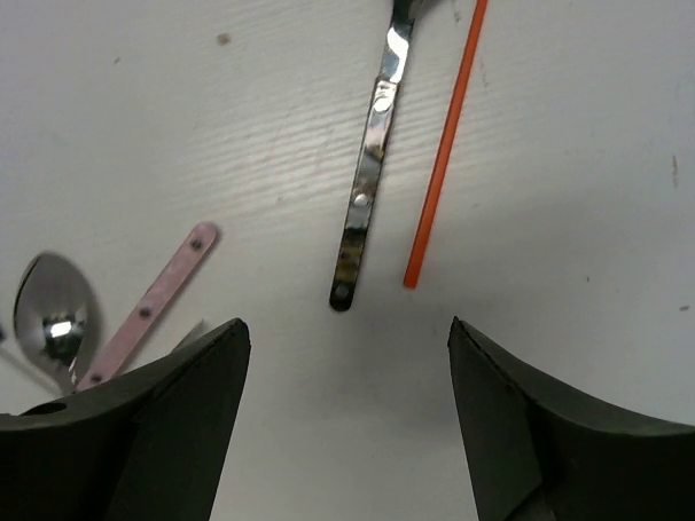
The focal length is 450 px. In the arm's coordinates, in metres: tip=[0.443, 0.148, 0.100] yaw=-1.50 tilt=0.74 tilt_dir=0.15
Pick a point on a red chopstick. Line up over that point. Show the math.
Red chopstick: at (444, 142)
Going straight down, the gripper lands at: (368, 288)
Offset right in the image ~ 0.036 m
Offset up in the image ~ 0.074 m
Image right, in the arm's axes = (cos(yaw), sin(yaw)) = (cos(-1.50), sin(-1.50)) = (0.071, -0.997)
Image up, in the arm's axes = (-sin(yaw), cos(yaw)) = (0.997, 0.071)
Move = offset right * image right + offset up * image up = 0.036 * (0.071, -0.997) + 0.074 * (0.997, 0.071) = (0.076, -0.031) m
Goal = tip + move = (0.443, 0.148) + (0.076, -0.031) = (0.519, 0.117) m
Length of the move = sqrt(0.076**2 + (-0.031)**2) = 0.082 m
Already lined up (within 0.02 m)? 0.082 >= 0.02, so no
